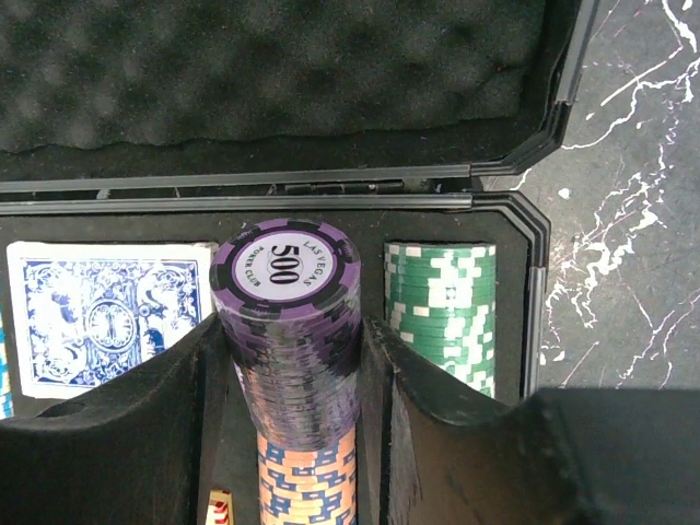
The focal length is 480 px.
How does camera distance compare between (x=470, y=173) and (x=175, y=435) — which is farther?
(x=470, y=173)

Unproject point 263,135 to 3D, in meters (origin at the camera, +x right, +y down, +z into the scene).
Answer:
(-0.033, -0.048, 0.177)

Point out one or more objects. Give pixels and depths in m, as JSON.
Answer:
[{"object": "blue-backed card deck", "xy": [107, 312], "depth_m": 0.182}]

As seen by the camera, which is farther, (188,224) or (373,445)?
(188,224)

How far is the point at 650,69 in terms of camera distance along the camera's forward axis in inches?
8.05

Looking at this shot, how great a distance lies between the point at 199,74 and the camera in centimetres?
16.3

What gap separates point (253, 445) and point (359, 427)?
0.146 ft

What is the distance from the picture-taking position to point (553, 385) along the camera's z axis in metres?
0.23

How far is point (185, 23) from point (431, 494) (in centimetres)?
15.5

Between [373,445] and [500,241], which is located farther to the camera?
[500,241]

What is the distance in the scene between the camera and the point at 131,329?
0.18 m

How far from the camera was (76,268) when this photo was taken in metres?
0.18

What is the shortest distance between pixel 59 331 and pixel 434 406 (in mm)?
173

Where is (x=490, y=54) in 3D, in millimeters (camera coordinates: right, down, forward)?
(45, -67, 156)

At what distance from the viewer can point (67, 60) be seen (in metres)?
0.16

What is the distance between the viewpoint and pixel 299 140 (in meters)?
0.18

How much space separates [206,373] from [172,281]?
7.6cm

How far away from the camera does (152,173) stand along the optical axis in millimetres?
174
